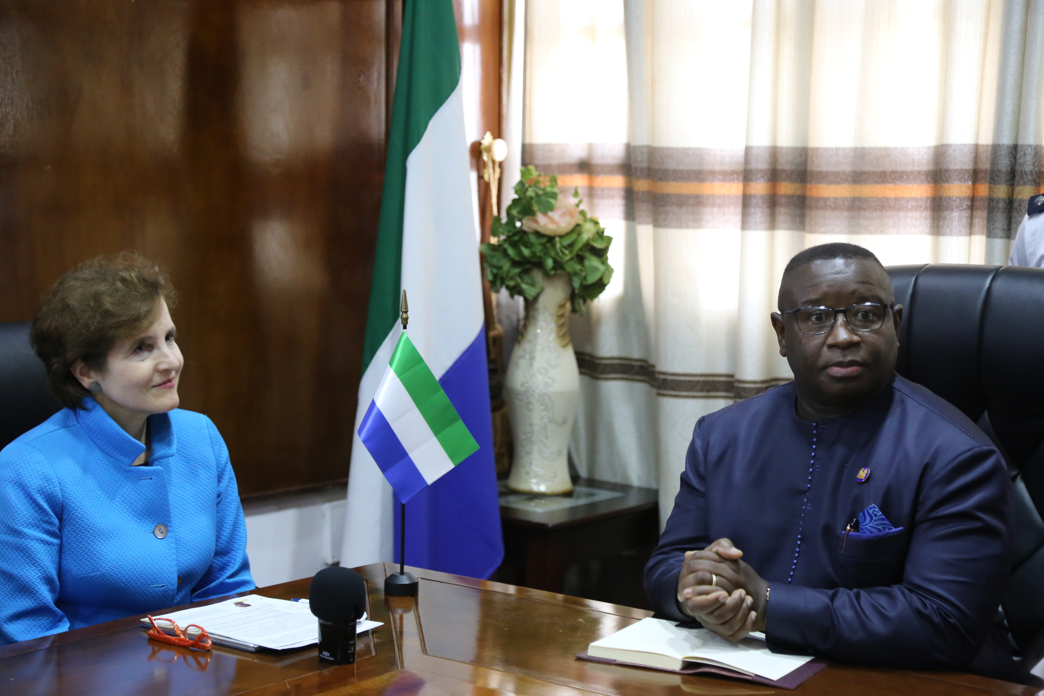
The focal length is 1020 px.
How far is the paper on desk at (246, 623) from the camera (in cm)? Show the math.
Endpoints: (156, 624), (316, 617)
Actual size ~ 24.0 cm
Size in the image = sqrt((316 - 156)**2 + (624 - 617)**2) = 160 px
Depth = focal length * actual size / size in the image = 1020 * 24.0 / 160 = 153.0 cm
